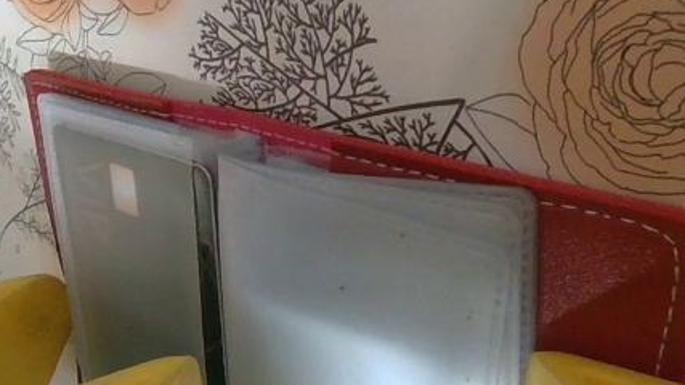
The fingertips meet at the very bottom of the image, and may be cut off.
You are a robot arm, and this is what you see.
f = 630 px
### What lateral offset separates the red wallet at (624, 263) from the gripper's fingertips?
right: 3.5 centimetres

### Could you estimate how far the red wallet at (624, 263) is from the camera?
8.4 centimetres

